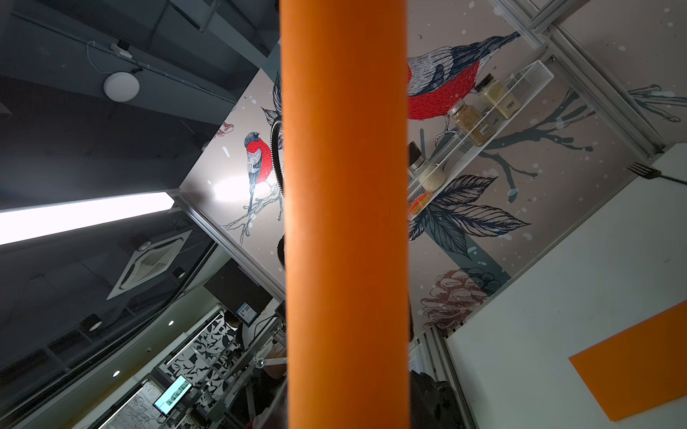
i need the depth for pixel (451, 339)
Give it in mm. 699
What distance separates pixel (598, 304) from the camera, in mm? 457
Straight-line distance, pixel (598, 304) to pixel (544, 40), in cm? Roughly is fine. 58
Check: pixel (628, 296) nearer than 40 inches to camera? yes
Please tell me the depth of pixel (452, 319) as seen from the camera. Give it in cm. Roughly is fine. 79
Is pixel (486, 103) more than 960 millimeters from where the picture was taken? no
